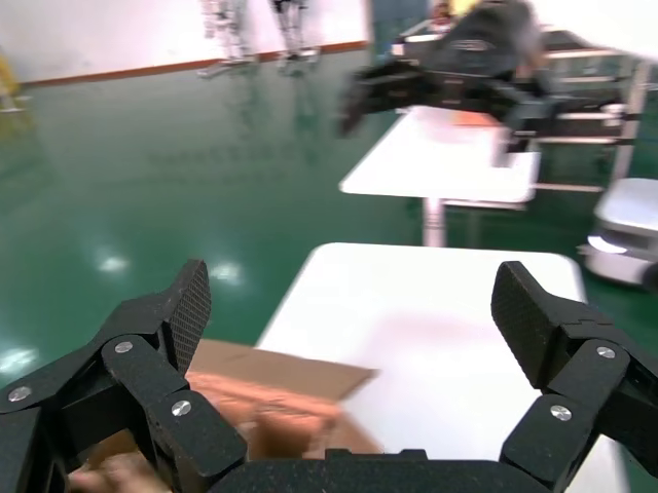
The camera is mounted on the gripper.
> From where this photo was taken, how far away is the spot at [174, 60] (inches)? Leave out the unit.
293.7
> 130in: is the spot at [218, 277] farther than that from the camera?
No.
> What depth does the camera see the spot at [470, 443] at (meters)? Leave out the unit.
0.680
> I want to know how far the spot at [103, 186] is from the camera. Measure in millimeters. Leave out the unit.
3667
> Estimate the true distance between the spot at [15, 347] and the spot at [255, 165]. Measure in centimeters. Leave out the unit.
217.5
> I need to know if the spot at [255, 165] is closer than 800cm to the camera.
Yes.
